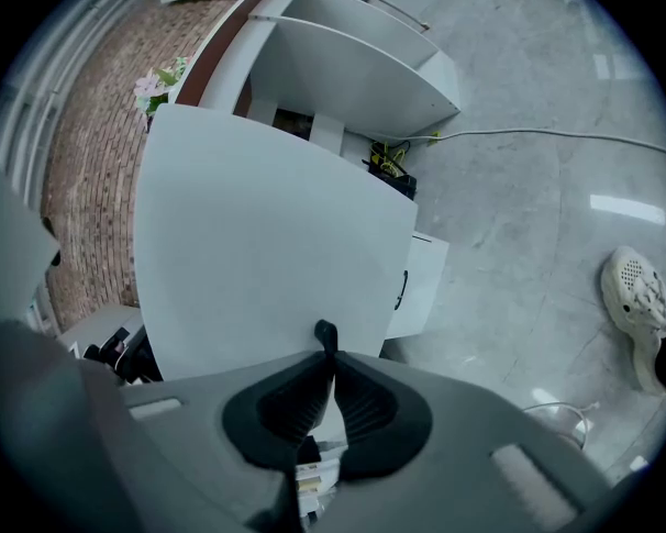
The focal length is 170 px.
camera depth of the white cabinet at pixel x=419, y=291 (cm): 47.8
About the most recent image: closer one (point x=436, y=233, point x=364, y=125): point x=436, y=233
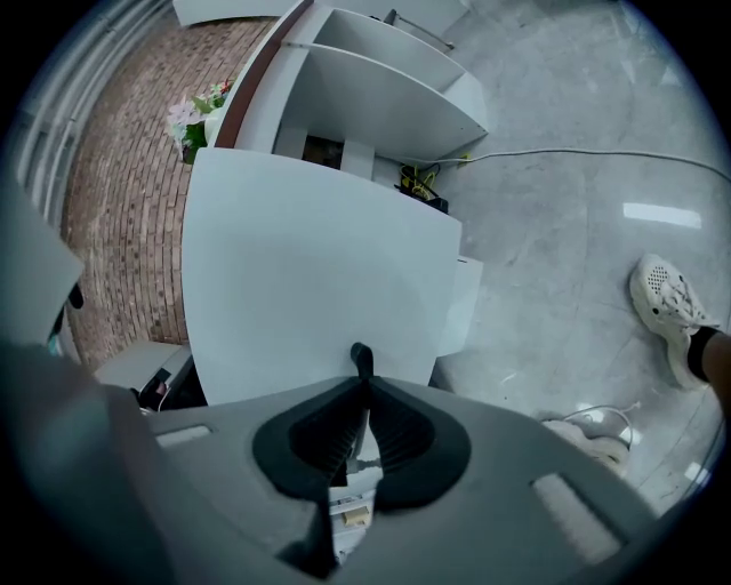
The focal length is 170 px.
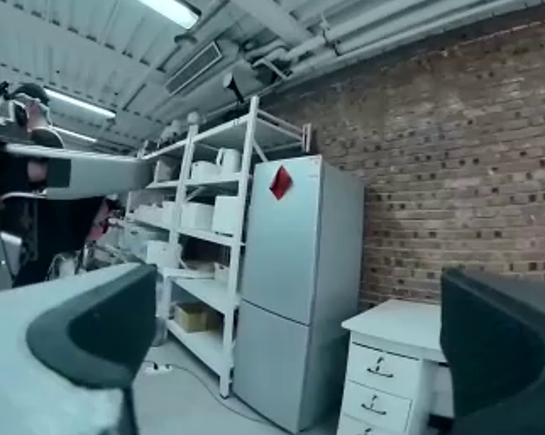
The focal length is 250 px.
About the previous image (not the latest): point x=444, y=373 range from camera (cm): 63.0
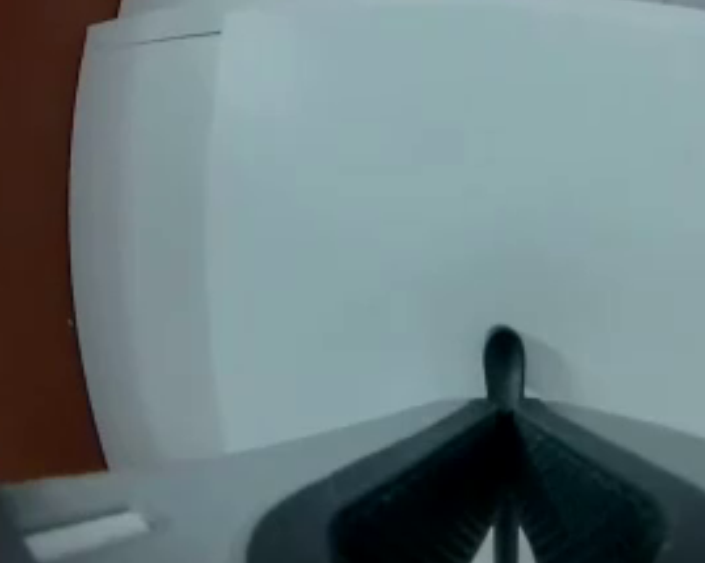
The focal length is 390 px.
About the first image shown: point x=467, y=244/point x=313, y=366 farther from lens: point x=467, y=244
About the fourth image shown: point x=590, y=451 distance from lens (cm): 6.9
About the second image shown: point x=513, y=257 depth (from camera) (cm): 42.1
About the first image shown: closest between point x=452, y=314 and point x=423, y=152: point x=452, y=314
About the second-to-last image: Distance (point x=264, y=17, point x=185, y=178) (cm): 152.4
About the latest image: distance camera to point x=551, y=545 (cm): 8.4
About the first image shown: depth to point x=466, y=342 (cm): 38.3
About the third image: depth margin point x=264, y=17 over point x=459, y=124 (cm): 33.8
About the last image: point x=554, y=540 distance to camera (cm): 8.2
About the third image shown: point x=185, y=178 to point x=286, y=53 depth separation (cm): 49.6
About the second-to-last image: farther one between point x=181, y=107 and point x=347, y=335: point x=181, y=107
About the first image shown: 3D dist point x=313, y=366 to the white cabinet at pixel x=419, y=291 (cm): 48.2
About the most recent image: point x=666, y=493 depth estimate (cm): 5.0
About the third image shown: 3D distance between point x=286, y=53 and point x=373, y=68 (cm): 70.2
